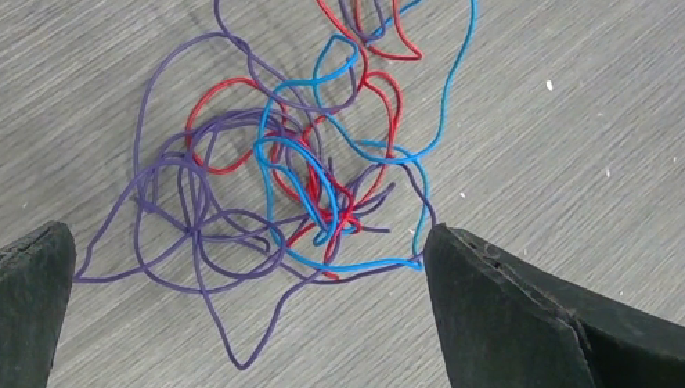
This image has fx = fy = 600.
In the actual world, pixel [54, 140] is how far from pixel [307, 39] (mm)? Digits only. 126
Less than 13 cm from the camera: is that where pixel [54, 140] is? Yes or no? no
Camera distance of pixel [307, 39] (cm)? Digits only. 28.6
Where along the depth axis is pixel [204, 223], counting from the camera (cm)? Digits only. 24.5
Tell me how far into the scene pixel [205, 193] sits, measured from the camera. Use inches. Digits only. 10.3
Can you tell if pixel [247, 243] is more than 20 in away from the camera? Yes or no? no
